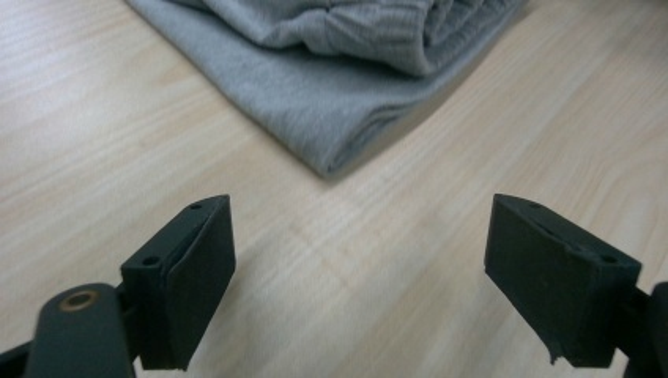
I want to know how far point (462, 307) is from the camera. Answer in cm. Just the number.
11.3
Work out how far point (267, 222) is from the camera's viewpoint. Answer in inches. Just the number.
4.8
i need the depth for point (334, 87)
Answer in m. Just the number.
0.150
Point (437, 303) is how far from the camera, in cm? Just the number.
11.3
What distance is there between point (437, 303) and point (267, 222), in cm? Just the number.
6.4
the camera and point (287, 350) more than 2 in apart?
Yes.
